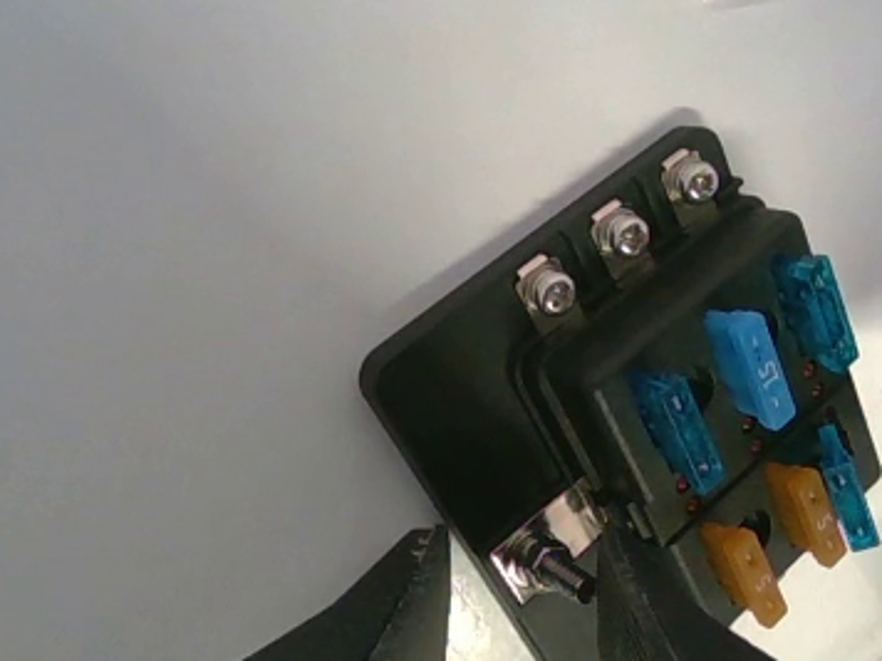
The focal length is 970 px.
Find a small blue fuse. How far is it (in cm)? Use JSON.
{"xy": [672, 417], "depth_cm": 13.9}
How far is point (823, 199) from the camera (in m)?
0.179
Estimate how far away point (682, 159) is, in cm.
15.2
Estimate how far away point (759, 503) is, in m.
0.157
